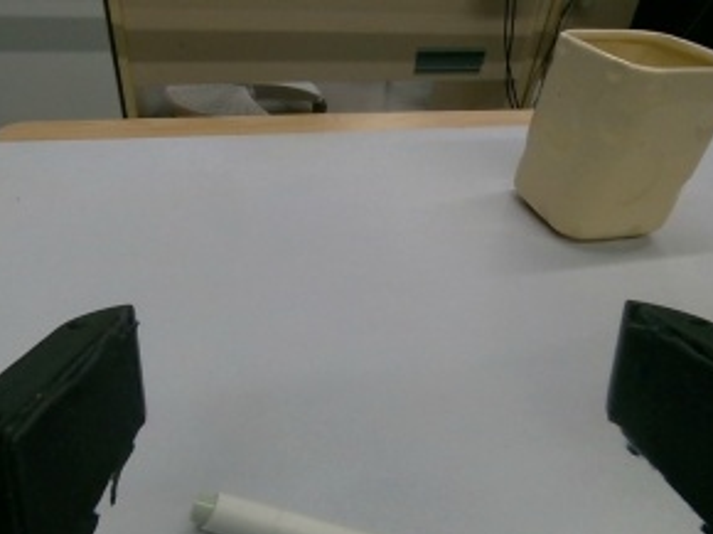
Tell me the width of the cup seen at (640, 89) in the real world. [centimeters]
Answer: 9.6 cm
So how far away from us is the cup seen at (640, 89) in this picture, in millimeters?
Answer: 274 mm
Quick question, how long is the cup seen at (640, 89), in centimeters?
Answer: 13.8 cm
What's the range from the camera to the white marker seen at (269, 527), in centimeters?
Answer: 17.4 cm
